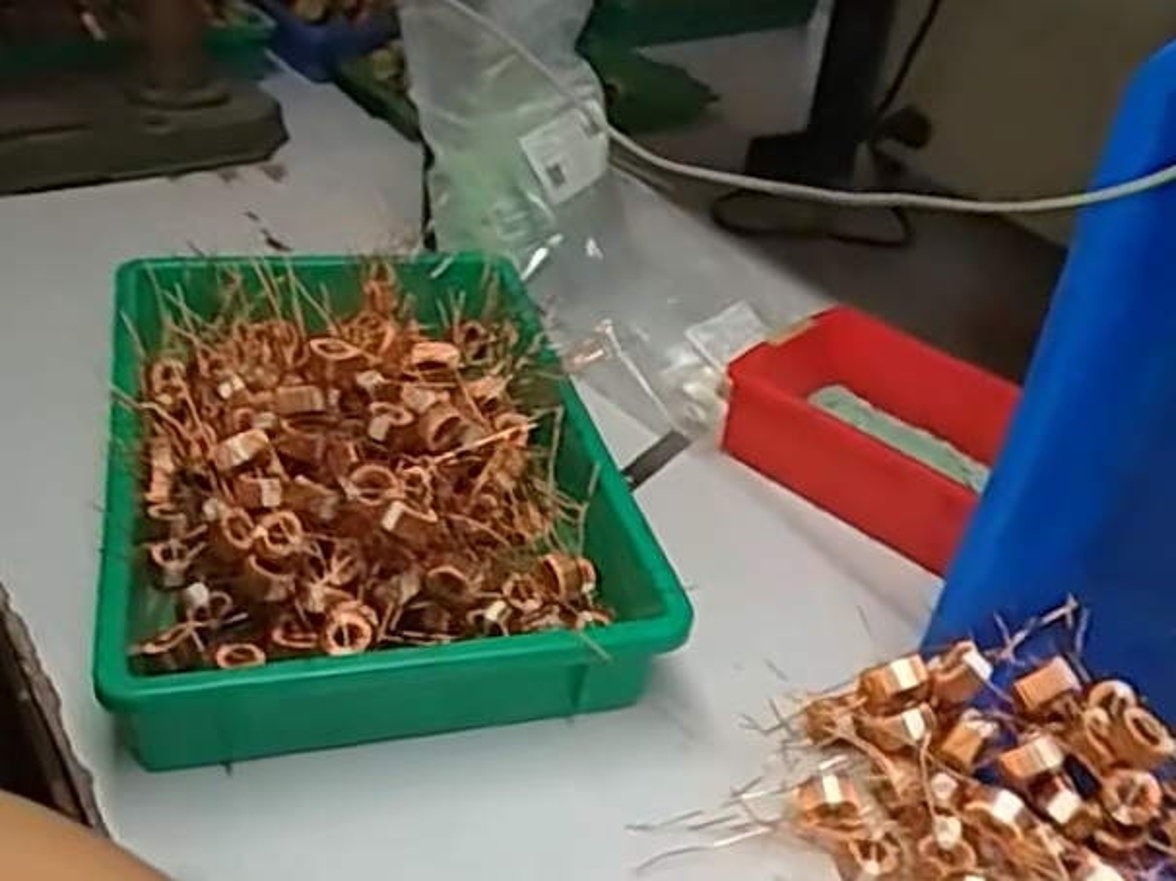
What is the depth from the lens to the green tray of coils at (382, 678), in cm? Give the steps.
Opposite edges: (96, 603), (692, 603)
Physical span across the line of sight ~ 31.4 cm
Span in the image = 692 - 96 = 596 px
Focal length ~ 1170 px
Depth = focal length * physical span / span in the image = 1170 * 31.4 / 596 = 61.6 cm
